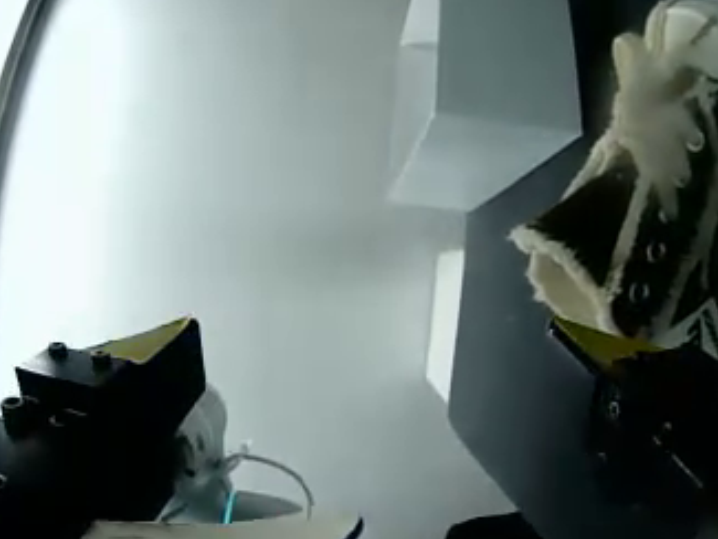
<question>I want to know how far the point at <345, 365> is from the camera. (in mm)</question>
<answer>1657 millimeters, roughly.</answer>
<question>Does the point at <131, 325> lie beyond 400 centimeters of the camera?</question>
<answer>No</answer>
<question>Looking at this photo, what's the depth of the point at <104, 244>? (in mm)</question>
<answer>Around 1624 millimeters.</answer>
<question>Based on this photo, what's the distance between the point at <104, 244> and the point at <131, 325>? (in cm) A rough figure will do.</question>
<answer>About 33 centimeters, straight-line.</answer>
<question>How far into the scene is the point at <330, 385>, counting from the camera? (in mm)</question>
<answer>Depth: 1655 millimeters.</answer>
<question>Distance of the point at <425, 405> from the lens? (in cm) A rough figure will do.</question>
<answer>167 centimeters, roughly.</answer>
